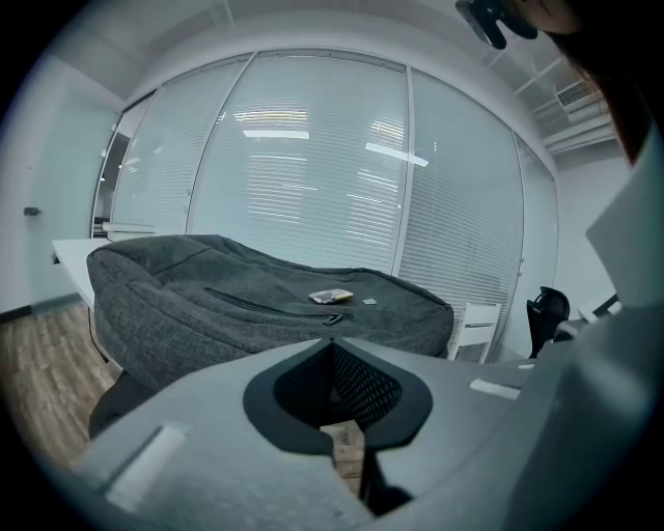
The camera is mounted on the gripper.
Prompt: Checking: how far is pixel x=460, y=269 from my camera right now?
Response: Approximately 0.743 meters

Prompt: hey which is further back, pixel x=311, y=159 or pixel x=327, y=308
Response: Pixel x=311, y=159

Prompt: Camera distance of pixel x=337, y=269?
Response: Approximately 0.403 meters

Prompt: How much distance separates the camera from pixel x=285, y=205?
Response: Approximately 0.686 meters

Prompt: distance camera pixel x=366, y=315
Response: Approximately 0.194 meters

Prompt: Let me check the distance from pixel x=311, y=159 to pixel x=460, y=269.
Response: Approximately 0.988 meters

Prompt: how far away is pixel x=289, y=201 from the camera in this shot
Response: Approximately 0.685 meters

Prompt: What is the distance between pixel x=366, y=315 and pixel x=337, y=269, measured point to point?
Response: Approximately 0.218 meters

